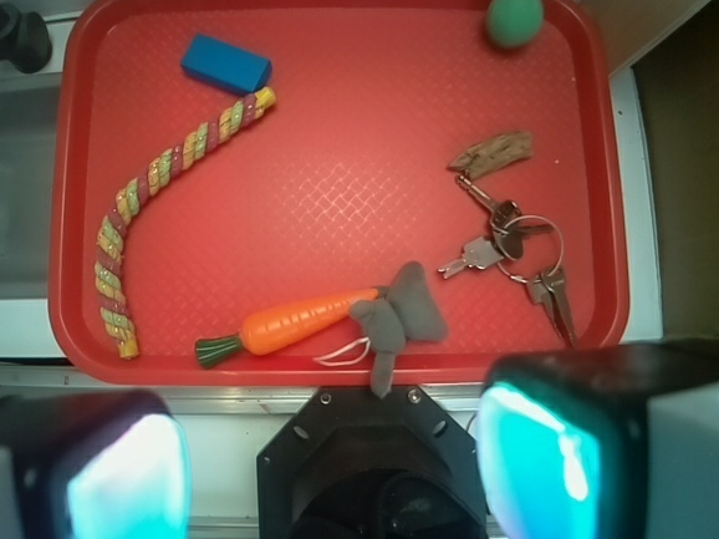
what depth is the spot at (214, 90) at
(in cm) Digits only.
31.4

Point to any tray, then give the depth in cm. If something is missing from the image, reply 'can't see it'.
(331, 168), 31.5 cm

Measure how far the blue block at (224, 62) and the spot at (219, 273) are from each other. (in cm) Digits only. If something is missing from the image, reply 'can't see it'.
16.2

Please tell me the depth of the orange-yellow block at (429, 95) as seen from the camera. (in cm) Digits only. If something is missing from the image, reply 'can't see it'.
can't see it

